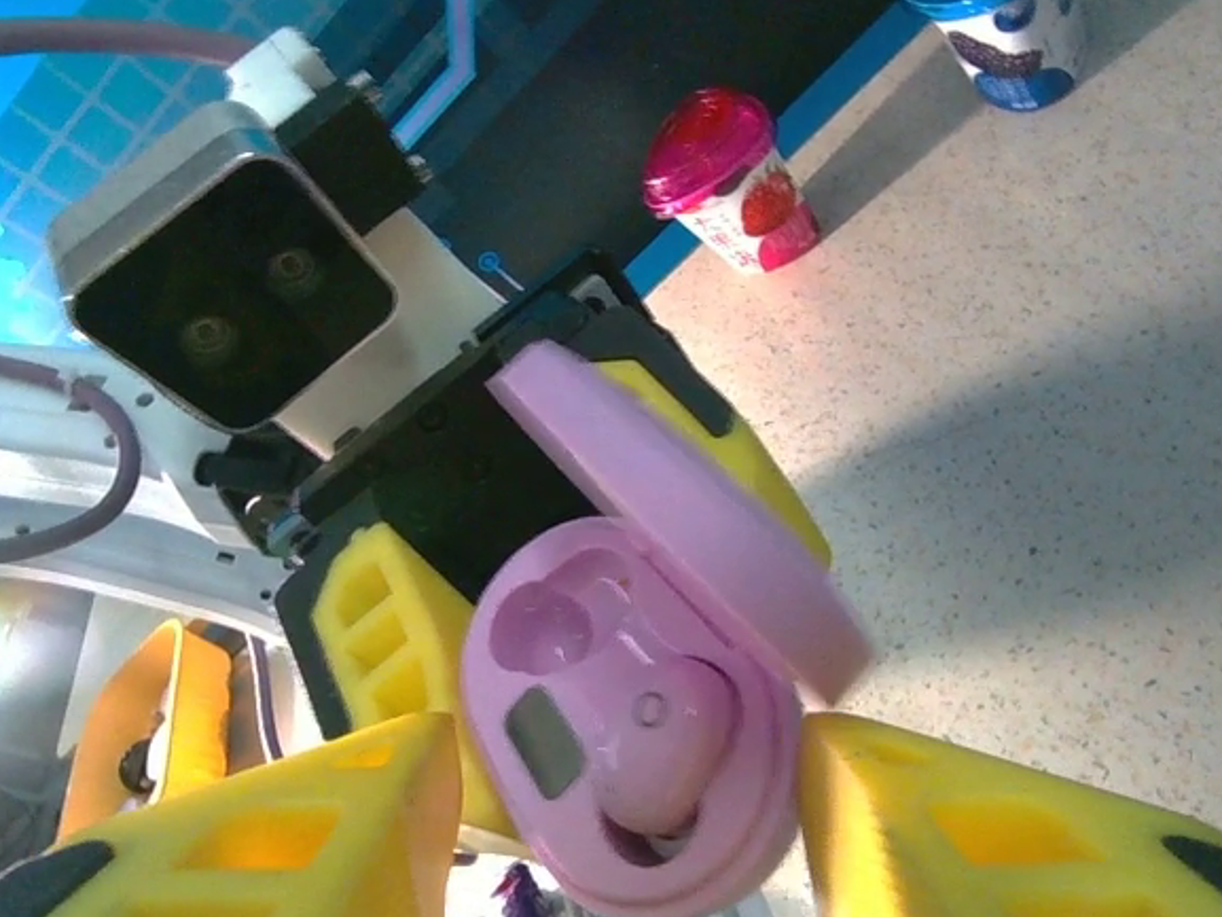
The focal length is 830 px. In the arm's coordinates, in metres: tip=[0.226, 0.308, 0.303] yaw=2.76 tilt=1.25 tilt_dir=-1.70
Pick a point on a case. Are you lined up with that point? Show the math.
Case: pixel (572, 778)
Spot straight below the gripper: (660, 769)
Offset right in the image ≈ -0.013 m
Offset up in the image ≈ 0.001 m
Image right, in the arm's axes = (cos(yaw), sin(yaw)) = (cos(2.76), sin(2.76)) = (-0.928, 0.372)
Image up, in the arm's axes = (-sin(yaw), cos(yaw)) = (-0.372, -0.928)
Move = offset right * image right + offset up * image up = -0.013 * (-0.928, 0.372) + 0.001 * (-0.372, -0.928) = (0.012, -0.006) m
Target = tip + move = (0.226, 0.308) + (0.012, -0.006) = (0.238, 0.302) m
Length of the move = sqrt(0.012^2 + (-0.006)^2) = 0.013 m
Lined up (within 0.02 m)? 0.013 < 0.02, so yes
